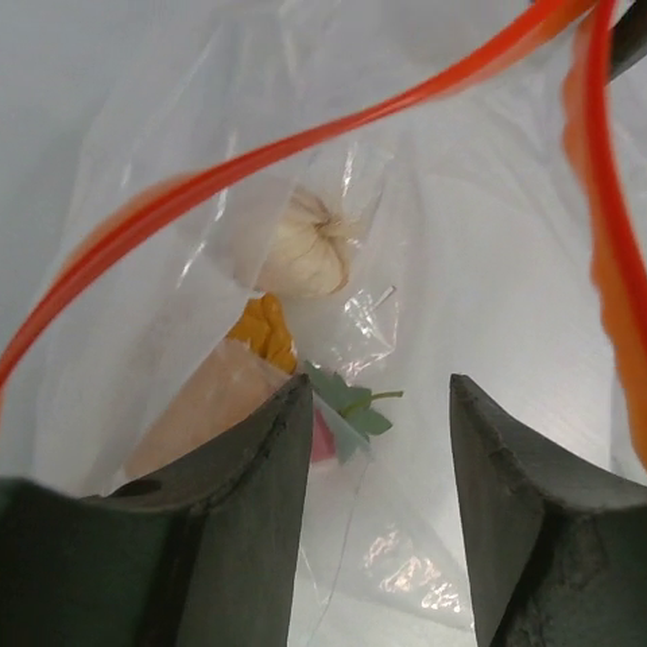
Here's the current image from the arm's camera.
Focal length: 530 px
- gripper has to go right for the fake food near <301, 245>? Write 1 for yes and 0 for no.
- 0
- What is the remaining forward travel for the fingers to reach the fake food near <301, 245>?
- 78 millimeters more.
